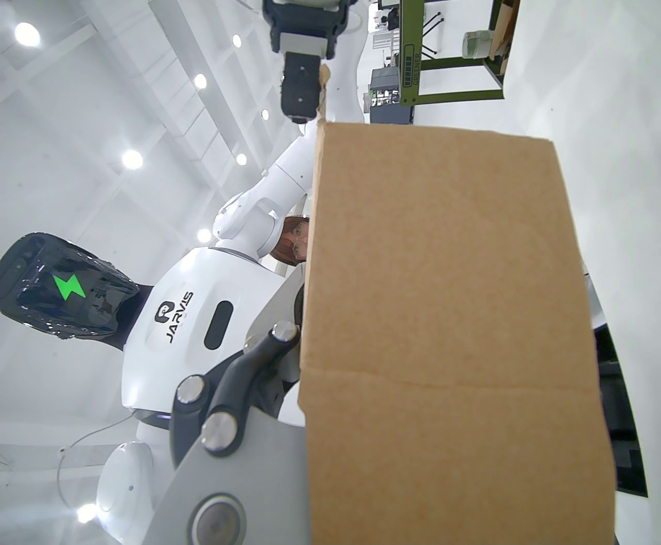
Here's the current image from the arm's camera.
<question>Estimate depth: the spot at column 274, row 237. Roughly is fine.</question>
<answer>55 centimetres.</answer>
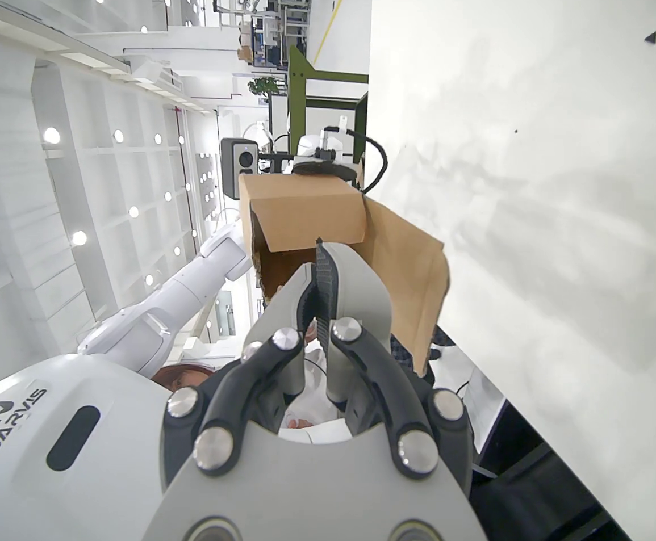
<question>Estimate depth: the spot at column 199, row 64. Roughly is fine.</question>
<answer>510 centimetres.</answer>
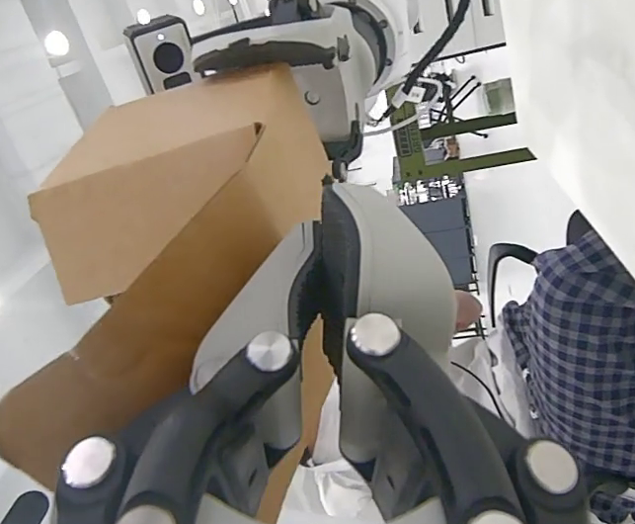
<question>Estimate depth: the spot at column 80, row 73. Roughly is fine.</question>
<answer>505 centimetres.</answer>
